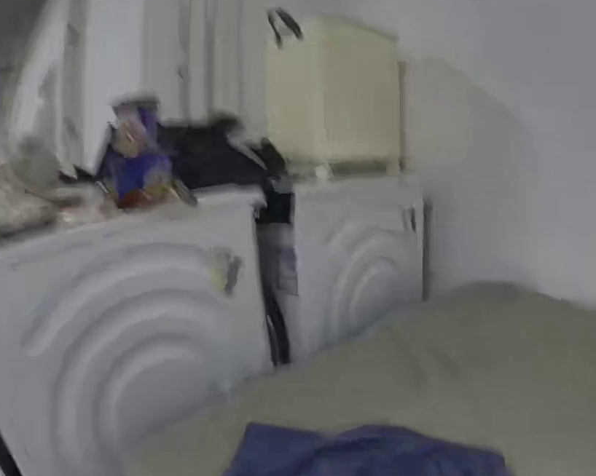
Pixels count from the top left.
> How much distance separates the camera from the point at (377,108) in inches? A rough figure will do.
50 inches
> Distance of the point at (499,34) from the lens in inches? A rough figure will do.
45 inches
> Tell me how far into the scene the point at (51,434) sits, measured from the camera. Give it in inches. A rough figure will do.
21 inches
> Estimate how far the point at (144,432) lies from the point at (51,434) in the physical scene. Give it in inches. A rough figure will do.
7 inches
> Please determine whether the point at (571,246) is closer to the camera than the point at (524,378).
no
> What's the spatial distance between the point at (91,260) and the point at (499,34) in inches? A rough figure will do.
49 inches
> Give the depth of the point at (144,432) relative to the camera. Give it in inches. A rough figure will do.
26 inches
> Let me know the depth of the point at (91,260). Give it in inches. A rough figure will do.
24 inches
